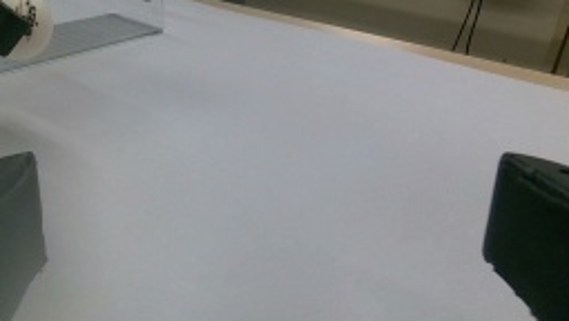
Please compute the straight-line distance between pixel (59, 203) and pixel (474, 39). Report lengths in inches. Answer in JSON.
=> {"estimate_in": 59.4}
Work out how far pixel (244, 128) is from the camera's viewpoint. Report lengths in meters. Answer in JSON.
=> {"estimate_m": 0.315}
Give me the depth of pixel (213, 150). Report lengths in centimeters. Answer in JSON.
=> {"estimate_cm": 28.6}
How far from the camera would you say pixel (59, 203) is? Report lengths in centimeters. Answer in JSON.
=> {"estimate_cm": 23.0}
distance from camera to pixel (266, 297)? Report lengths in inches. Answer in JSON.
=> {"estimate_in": 7.6}
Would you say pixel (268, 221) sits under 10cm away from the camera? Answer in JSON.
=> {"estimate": false}
